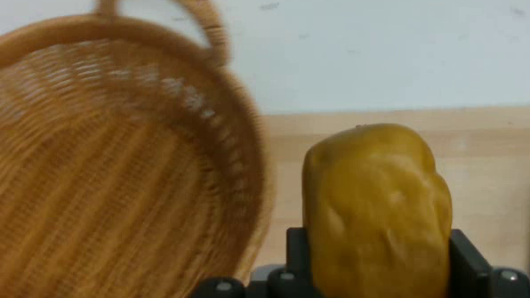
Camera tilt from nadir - 26°
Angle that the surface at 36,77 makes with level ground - 64°
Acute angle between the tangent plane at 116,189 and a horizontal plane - 2°
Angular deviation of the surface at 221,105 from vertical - 13°
